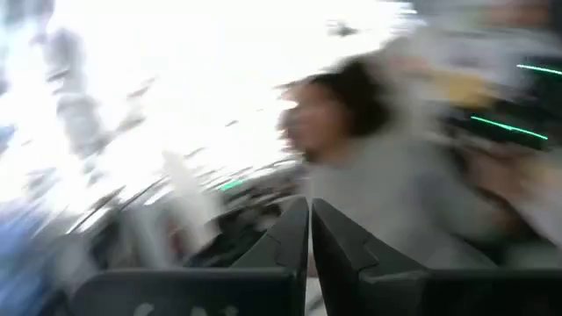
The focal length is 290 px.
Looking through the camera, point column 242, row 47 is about 1778 millimeters away.
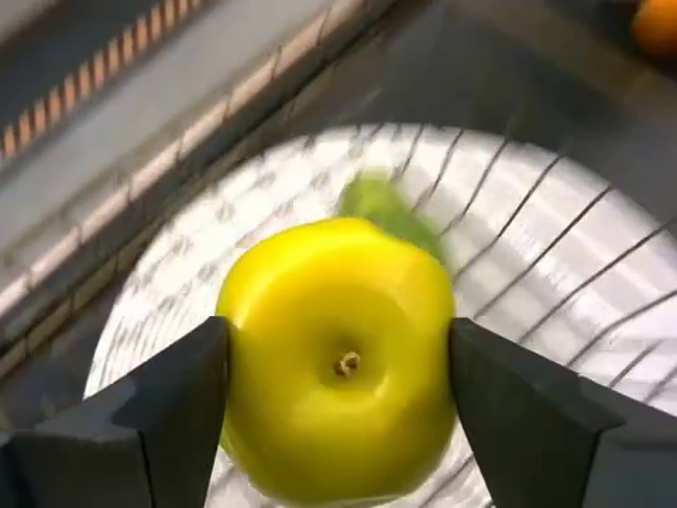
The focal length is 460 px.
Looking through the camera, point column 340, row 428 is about 98 millimeters away.
